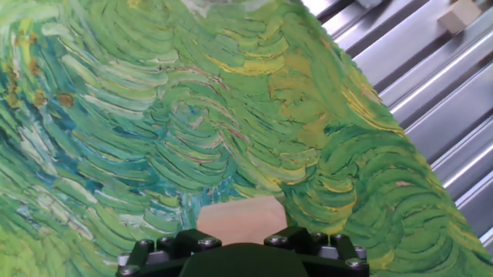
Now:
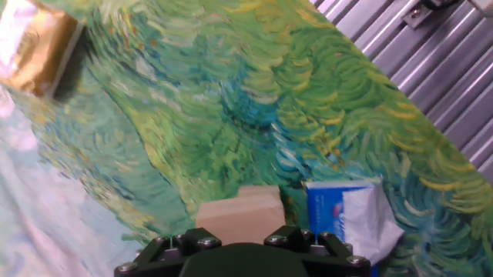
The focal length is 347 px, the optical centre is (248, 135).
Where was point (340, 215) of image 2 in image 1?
out of view
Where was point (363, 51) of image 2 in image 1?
[444, 185]
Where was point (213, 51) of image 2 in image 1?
[179, 136]
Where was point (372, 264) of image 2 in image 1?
out of view
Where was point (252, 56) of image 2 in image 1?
[250, 158]
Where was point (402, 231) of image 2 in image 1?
out of view
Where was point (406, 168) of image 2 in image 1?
out of view
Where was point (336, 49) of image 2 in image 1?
[400, 173]
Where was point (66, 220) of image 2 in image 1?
out of view
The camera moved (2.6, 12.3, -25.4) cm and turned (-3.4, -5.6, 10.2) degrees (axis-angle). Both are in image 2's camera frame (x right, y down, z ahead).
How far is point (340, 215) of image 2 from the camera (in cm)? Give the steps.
In image 1: out of view, so can't triangulate
Estimated depth ~ 49.4 cm
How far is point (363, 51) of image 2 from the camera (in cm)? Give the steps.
In image 1: (444, 185)
Lens distortion: small
Without the rotation = (444, 185) rotated by (3.4, 5.6, -10.2) degrees = (495, 126)
Shift in x = 495 - 363 = 132 px
Pixels from centre = 495 - 248 = 247 px
Depth = (focal length * move right - pixels from centre * move ahead) / shift = (347 * 2.6 - 247 * (-25.4)) / 132 = (902.2 - (-6273.8)) / 132 = 7176 / 132 = 54.4 cm
